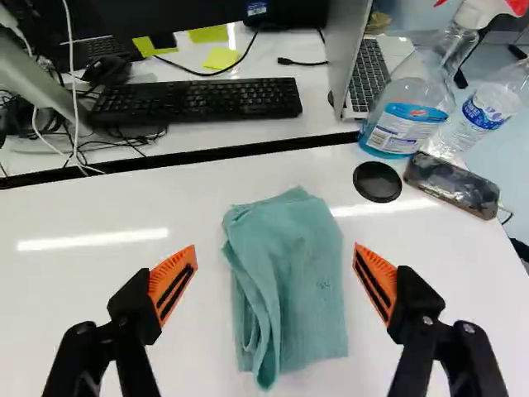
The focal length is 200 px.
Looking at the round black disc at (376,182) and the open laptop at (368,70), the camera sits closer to the round black disc.
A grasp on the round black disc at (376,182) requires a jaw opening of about 9.0 centimeters.
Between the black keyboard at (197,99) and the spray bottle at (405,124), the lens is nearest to the spray bottle.
